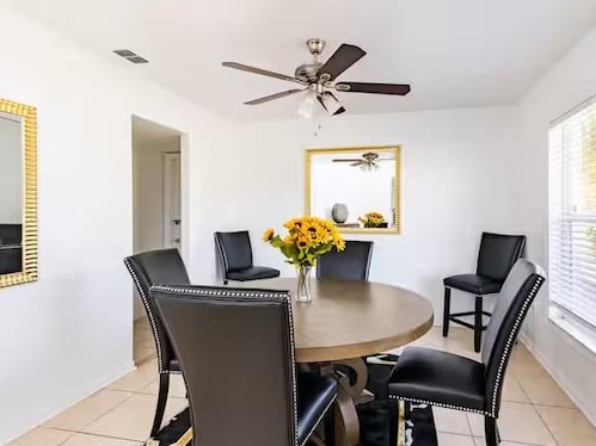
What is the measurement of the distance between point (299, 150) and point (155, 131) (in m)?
1.56

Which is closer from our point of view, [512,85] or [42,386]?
[42,386]

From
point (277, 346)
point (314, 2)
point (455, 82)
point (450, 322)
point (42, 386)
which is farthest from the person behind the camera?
point (450, 322)

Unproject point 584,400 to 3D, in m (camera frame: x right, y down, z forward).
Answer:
(1.71, 1.06, 2.31)

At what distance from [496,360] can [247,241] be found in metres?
3.39

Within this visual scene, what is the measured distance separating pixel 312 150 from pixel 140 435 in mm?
3286

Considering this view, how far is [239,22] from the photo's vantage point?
2.29 m

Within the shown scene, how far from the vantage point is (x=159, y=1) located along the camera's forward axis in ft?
6.94

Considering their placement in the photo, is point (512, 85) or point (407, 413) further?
point (512, 85)

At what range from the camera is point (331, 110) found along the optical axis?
2736mm

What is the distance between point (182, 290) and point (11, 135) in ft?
5.65

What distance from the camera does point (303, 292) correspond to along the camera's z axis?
2.24 metres

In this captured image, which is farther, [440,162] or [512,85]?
[440,162]

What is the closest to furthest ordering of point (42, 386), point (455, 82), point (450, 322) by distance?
point (42, 386)
point (455, 82)
point (450, 322)

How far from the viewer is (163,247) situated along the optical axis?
5.12m

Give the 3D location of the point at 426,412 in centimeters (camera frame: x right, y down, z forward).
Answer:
(78, 114, 239)

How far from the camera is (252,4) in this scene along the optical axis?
208 centimetres

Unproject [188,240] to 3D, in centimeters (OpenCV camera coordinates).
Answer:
(-109, 17, 411)

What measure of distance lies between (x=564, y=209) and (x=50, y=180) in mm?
3461

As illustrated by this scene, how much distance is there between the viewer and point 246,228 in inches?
192

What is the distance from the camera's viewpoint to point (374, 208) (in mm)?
4449

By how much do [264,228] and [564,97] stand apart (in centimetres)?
323

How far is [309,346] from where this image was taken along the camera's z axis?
147 centimetres
